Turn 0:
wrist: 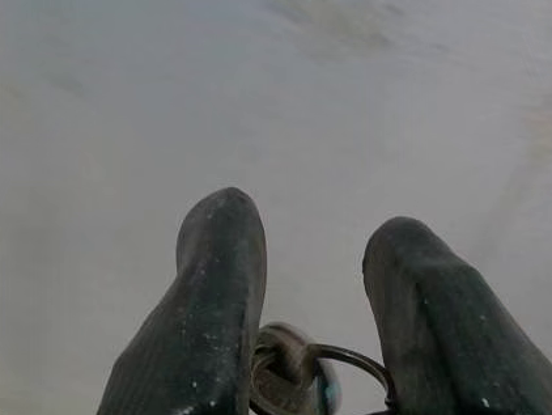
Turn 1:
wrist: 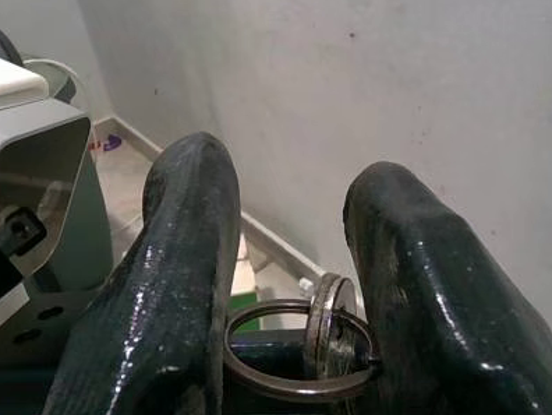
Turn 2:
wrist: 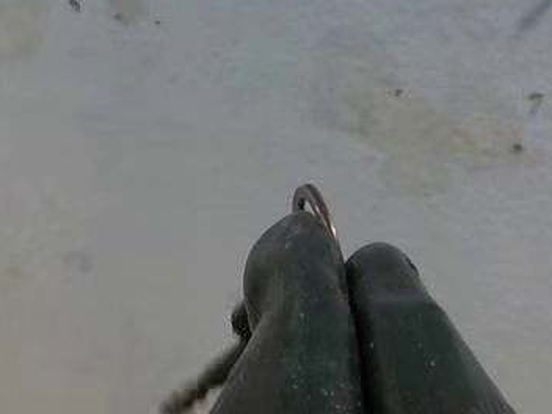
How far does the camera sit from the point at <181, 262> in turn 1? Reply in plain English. From the lens, the point at <181, 262> in turn 1 is about 0.067 m away.
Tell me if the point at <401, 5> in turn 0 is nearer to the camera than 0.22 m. No
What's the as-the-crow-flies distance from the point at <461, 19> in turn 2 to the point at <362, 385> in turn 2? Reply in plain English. From the point at <461, 19> in turn 2 to the point at <362, 385> in turn 2 it is 0.290 m.
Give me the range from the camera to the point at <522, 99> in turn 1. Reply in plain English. The point at <522, 99> in turn 1 lies at roughly 0.659 m from the camera.
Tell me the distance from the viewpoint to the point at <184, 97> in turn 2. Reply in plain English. The depth at the point at <184, 97> in turn 2 is 0.400 m.
